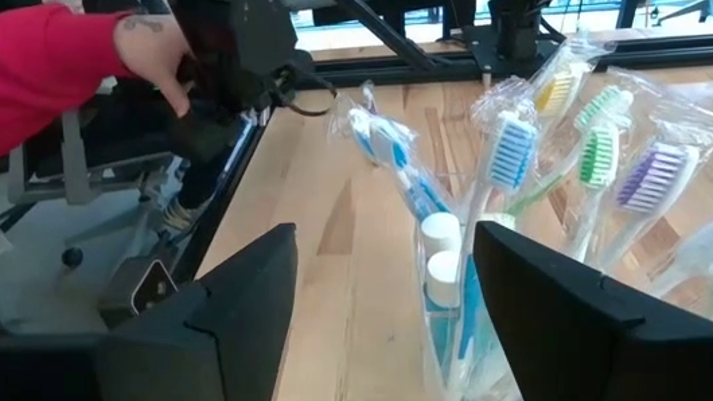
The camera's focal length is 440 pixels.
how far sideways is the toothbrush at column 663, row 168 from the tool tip right by 4.1 in
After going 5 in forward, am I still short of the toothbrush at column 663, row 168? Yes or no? no
